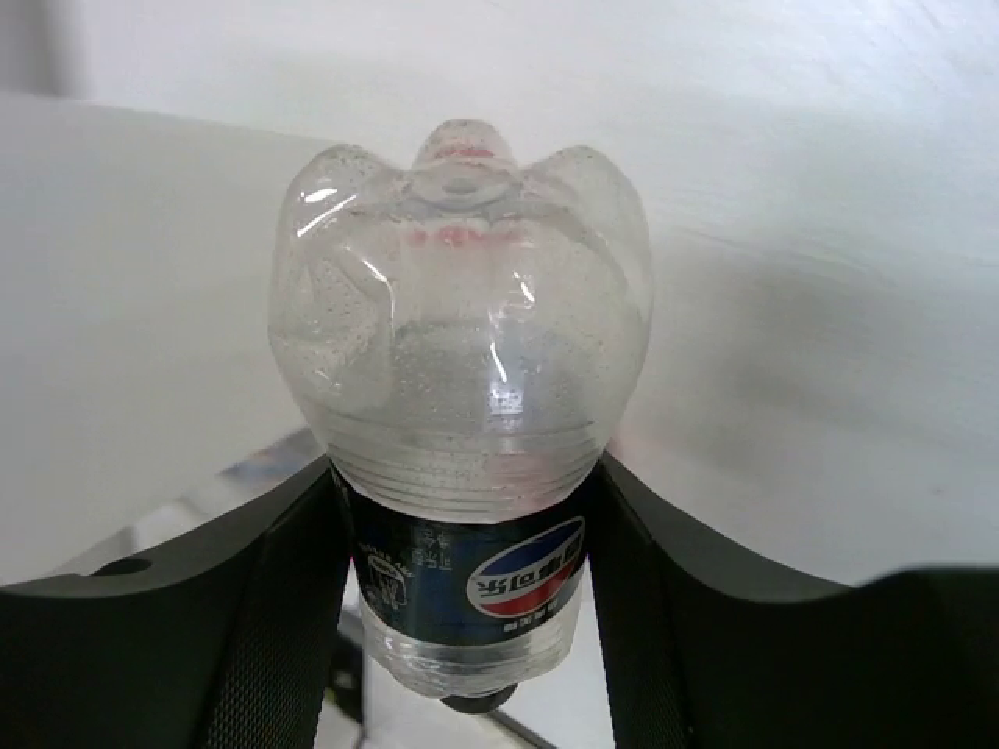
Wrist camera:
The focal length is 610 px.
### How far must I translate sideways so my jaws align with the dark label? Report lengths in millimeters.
3 to the left

